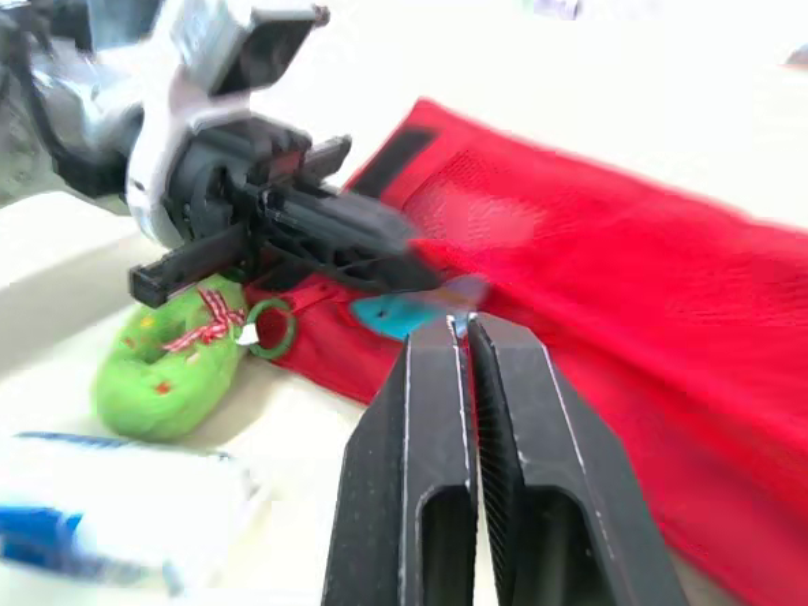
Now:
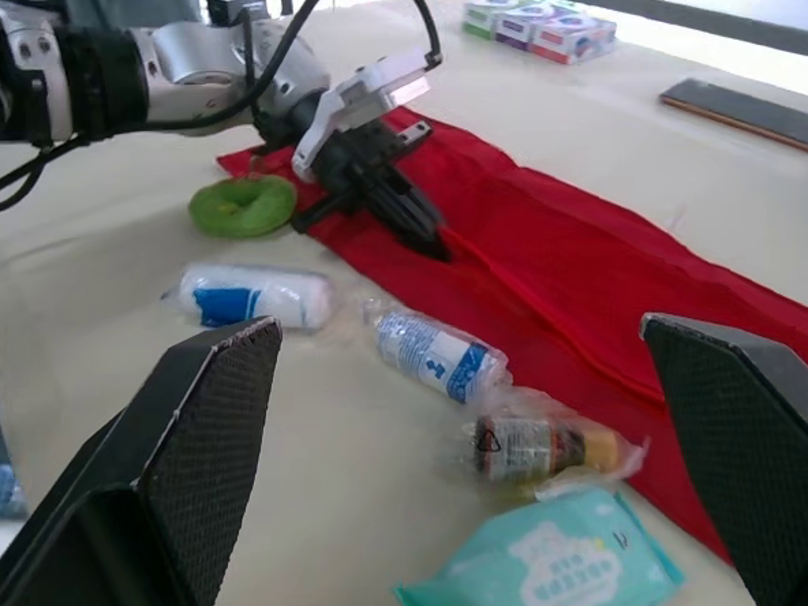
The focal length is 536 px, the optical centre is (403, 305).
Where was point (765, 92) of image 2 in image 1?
out of view
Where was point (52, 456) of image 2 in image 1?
out of view
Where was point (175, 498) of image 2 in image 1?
on the gripper
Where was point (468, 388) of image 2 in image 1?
out of view
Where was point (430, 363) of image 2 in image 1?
out of view
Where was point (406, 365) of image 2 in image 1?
out of view
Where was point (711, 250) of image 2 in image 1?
out of view
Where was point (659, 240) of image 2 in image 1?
out of view
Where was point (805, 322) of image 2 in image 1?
out of view
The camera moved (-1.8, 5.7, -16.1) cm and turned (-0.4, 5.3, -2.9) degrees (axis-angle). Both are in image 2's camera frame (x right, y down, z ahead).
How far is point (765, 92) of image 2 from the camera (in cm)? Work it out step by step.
In image 1: out of view, so can't triangulate
Estimated depth: about 59.6 cm
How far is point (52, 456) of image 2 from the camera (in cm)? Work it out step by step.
In image 1: out of view, so can't triangulate
Estimated depth: about 25.1 cm
